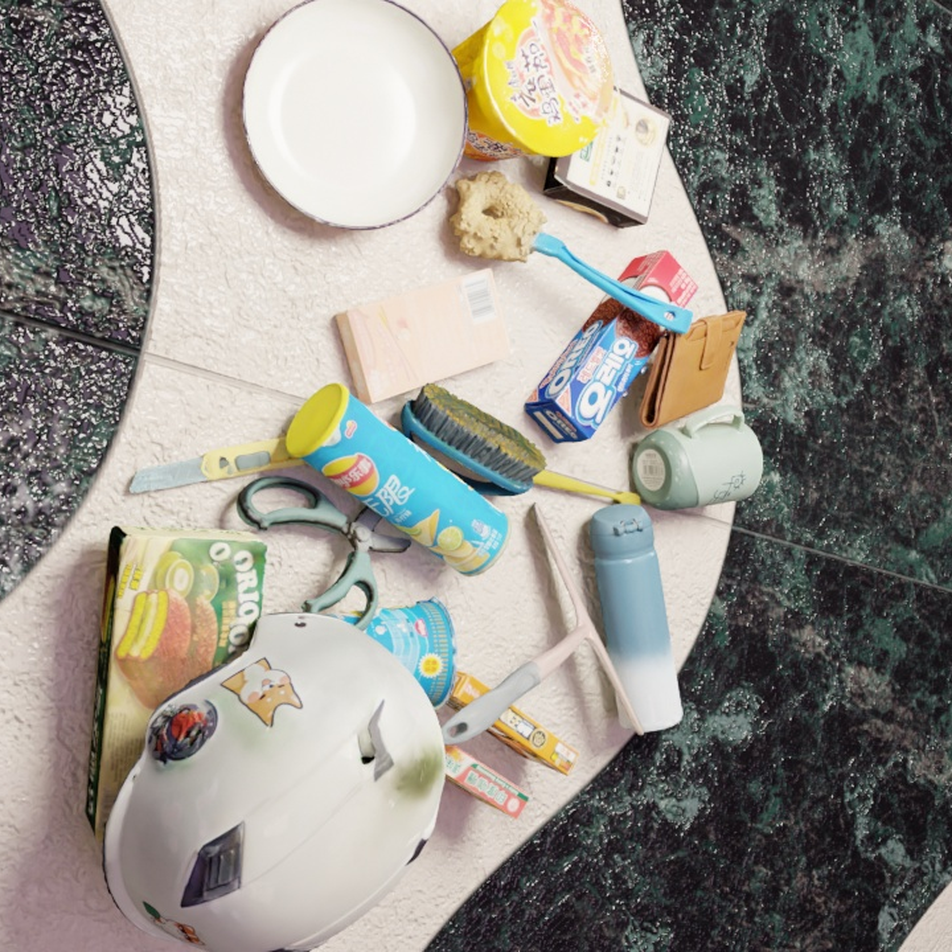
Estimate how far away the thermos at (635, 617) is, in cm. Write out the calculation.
Edges: (615, 504), (654, 732)
True size across the line of sight ~ 22.7 cm
Size in pixels = sqrt((654 - 615)**2 + (732 - 504)**2) = 231 px
Focal length ~ 1210 px
Depth = focal length * true size / size in pixels = 1210 * 22.7 / 231 = 118.9 cm
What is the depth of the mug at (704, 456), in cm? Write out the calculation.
Edges: (629, 460), (763, 460)
True size across the line of sight ~ 13.4 cm
Size in pixels = 763 - 629 = 134 px
Depth = focal length * true size / size in pixels = 1210 * 13.4 / 134 = 121.0 cm
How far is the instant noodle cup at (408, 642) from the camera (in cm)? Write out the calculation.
Edges: (376, 611), (451, 692)
True size across the line of sight ~ 9.4 cm
Size in pixels = sqrt((451 - 376)**2 + (692 - 611)**2) = 110 px
Depth = focal length * true size / size in pixels = 1210 * 9.4 / 110 = 103.4 cm
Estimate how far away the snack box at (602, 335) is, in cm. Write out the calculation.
Edges: (677, 260), (546, 432)
True size across the line of sight ~ 20.9 cm
Size in pixels = sqrt((677 - 546)**2 + (432 - 260)**2) = 216 px
Depth = focal length * true size / size in pixels = 1210 * 20.9 / 216 = 117.1 cm
